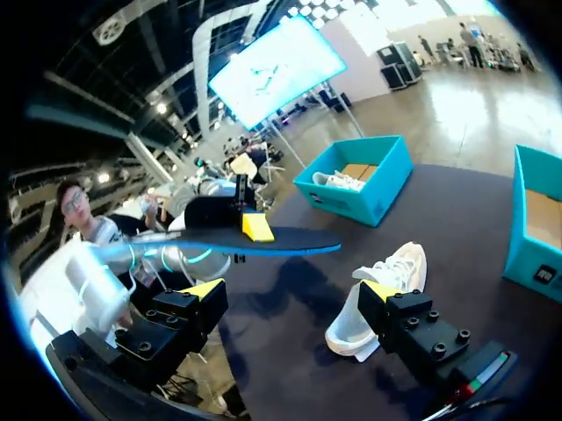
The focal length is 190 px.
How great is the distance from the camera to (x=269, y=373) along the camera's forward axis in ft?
1.164

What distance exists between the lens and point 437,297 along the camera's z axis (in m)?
0.270

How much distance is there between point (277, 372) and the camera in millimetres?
347

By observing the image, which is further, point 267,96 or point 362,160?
point 267,96

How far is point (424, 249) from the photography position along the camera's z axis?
36.7 cm

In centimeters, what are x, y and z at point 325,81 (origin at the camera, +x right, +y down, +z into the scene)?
(26.2, -110.3, 120.6)

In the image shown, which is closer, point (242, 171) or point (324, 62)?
point (324, 62)

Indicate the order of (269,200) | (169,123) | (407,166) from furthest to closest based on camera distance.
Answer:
1. (169,123)
2. (269,200)
3. (407,166)

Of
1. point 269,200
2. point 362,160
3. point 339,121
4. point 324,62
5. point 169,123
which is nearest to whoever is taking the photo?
point 362,160

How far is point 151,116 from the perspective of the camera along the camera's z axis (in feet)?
11.964

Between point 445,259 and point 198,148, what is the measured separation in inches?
266.74

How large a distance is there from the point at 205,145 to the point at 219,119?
106.0 cm

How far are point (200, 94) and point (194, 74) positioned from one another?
0.977 metres

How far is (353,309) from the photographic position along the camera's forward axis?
0.314 metres

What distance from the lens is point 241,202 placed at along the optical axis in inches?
9.95

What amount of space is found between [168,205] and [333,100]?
5.451 metres

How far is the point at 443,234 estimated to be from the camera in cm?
35.2

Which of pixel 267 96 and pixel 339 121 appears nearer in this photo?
pixel 267 96

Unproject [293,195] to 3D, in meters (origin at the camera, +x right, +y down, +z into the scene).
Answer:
(0.002, -0.112, 1.006)

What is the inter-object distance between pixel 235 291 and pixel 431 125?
3191 millimetres

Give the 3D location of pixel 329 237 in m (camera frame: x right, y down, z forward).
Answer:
(0.045, 0.026, 0.222)

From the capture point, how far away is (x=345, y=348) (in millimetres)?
244

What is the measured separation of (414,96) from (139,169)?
848.1cm
